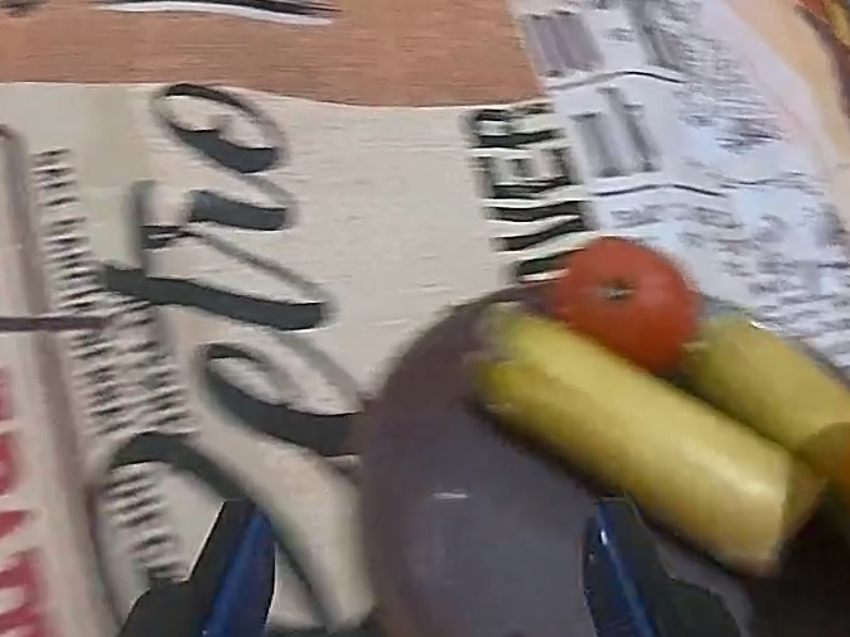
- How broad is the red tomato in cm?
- approx. 4.6 centimeters
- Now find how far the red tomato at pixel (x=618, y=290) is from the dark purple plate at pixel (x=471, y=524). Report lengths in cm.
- approx. 8.6 centimeters
